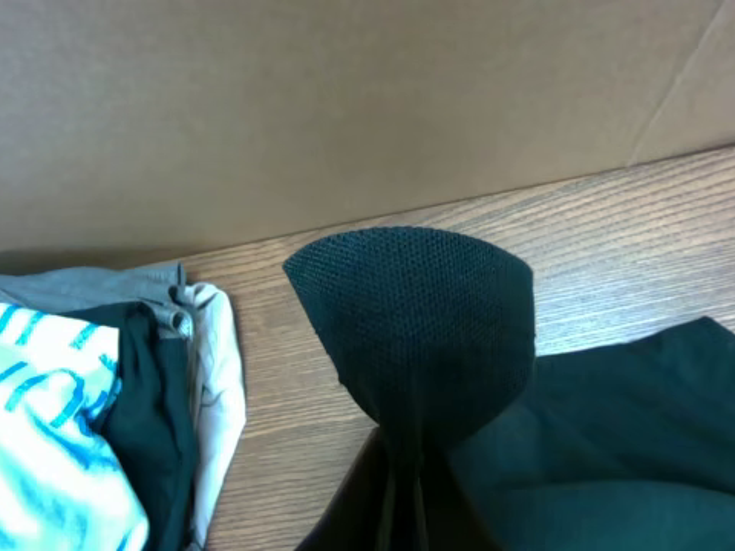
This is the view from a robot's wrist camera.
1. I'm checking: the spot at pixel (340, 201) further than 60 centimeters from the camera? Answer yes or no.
No.
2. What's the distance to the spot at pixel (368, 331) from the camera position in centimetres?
10.9
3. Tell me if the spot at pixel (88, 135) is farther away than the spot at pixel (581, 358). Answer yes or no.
No.
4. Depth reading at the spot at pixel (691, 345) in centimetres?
34.0
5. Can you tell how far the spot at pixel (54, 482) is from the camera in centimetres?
27.0
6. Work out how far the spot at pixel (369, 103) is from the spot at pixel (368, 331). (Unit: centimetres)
20.9
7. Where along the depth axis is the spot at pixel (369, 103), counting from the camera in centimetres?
28.6
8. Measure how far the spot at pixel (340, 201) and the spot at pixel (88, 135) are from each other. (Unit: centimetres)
17.4
